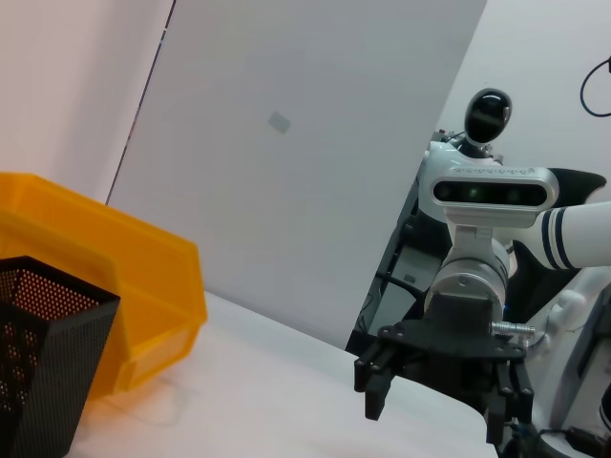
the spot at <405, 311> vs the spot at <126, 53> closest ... spot at <126, 53>
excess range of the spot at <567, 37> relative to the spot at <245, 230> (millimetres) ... 1616
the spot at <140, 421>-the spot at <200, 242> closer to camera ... spot at <140, 421>
